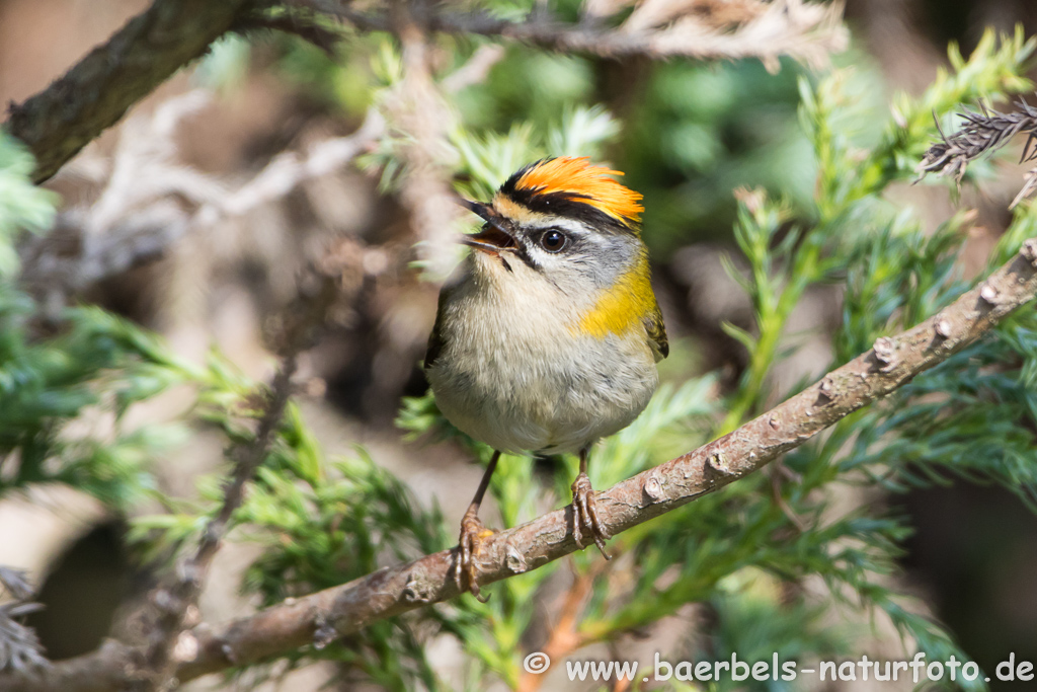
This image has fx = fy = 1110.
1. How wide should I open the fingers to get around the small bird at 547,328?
Maybe 42 mm.
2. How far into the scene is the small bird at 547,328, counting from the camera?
Looks like 197 mm.
